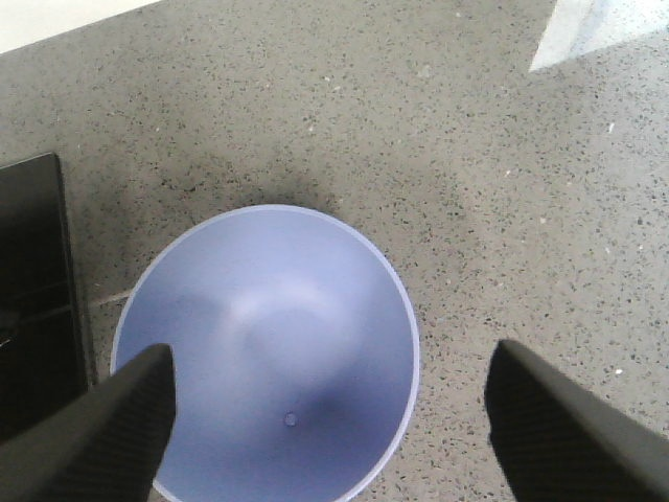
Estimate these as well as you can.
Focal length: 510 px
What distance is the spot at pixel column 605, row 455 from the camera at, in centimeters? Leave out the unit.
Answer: 7.2
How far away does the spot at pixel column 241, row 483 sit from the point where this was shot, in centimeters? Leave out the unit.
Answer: 25.5
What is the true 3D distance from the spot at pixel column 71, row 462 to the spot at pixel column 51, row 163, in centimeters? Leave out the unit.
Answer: 36.0
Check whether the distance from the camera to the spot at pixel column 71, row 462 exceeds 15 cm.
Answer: no
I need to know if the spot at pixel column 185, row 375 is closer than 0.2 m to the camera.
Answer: no
